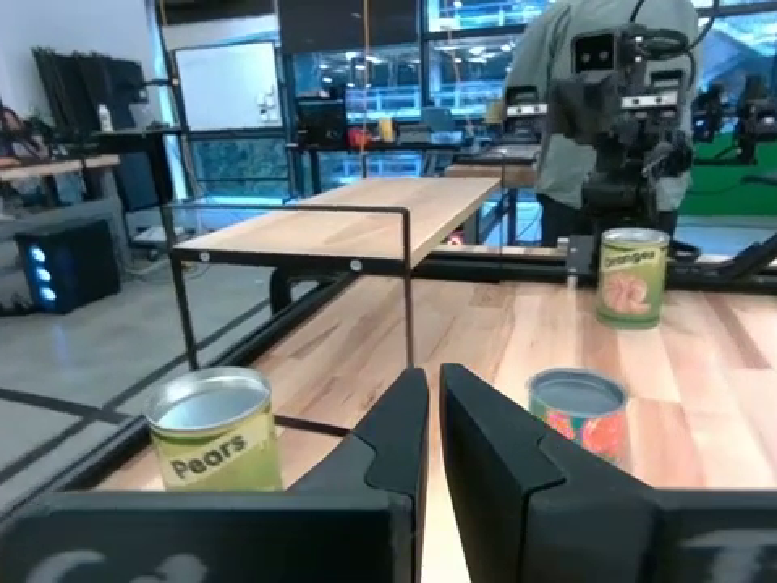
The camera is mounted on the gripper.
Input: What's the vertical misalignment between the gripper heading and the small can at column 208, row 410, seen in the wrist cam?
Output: Down: 4.1 inches
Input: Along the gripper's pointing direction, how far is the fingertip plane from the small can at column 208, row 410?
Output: 6.1 inches
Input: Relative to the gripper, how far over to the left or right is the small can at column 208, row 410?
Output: Left: 4.2 inches
